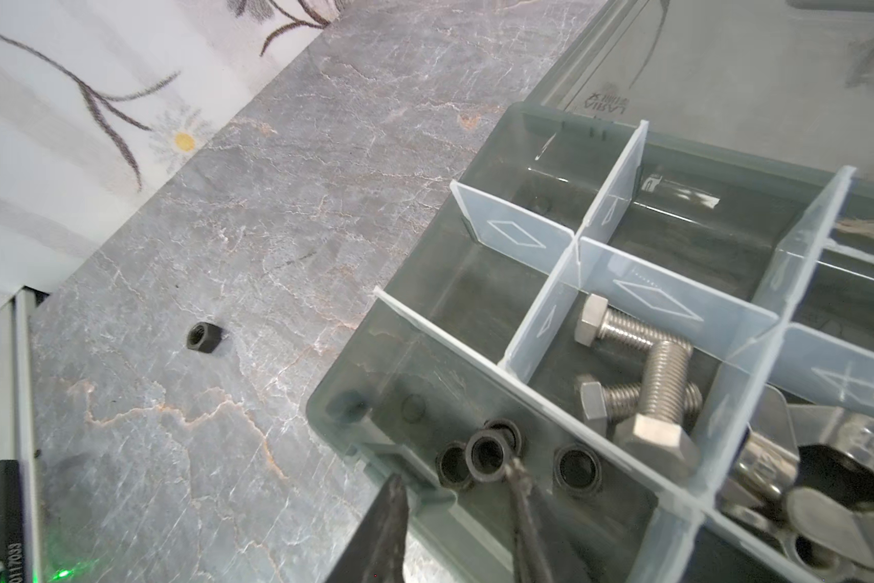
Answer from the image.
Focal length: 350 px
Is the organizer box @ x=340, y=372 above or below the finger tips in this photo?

In the photo, the organizer box @ x=340, y=372 is above the finger tips.

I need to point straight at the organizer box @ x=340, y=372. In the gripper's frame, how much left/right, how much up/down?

Move 0.056 metres left and 0.023 metres down.

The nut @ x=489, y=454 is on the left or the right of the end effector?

Hmm, right.

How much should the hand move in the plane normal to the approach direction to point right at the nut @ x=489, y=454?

You'd move 0.018 metres right and 0.052 metres down.

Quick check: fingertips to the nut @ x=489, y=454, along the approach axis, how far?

Approximately 0.055 metres.

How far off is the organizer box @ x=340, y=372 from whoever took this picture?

It's about 0.174 metres away.

